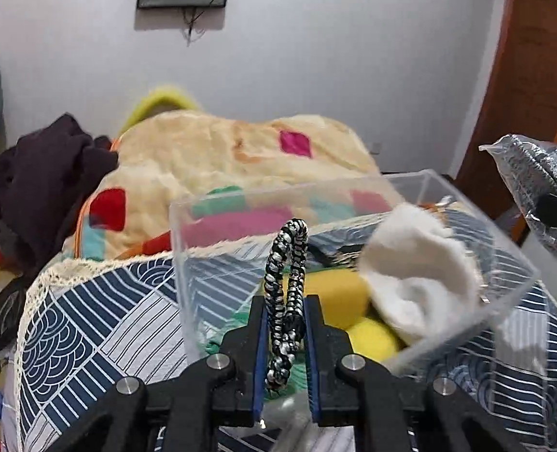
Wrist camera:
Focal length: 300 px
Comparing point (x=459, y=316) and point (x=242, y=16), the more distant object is point (x=242, y=16).
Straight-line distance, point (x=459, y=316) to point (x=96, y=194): 0.608 meters.
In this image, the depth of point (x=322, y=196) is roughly 0.258 meters.
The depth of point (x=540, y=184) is 0.121 meters.
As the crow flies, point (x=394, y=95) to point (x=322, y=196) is 1.722 meters.
